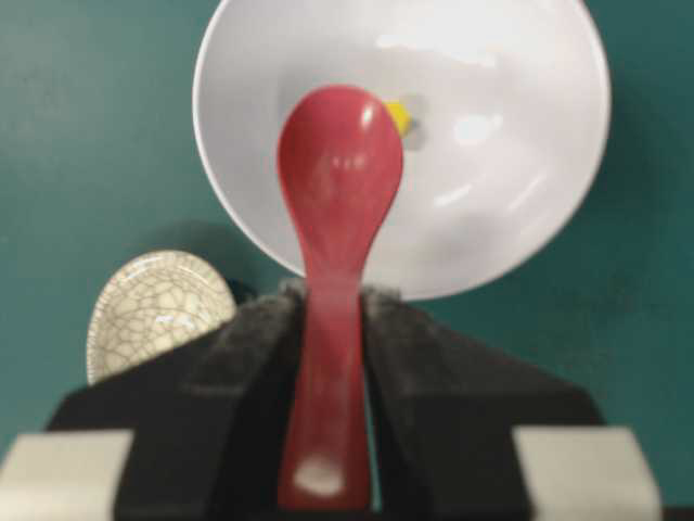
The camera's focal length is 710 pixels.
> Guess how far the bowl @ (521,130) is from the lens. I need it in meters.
0.293 m
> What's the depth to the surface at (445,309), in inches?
12.3 in
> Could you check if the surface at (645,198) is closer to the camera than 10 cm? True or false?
false
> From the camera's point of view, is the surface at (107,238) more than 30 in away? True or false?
false
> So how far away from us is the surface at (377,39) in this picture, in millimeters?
310 mm
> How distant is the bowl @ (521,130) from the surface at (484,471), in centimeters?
23.9 cm
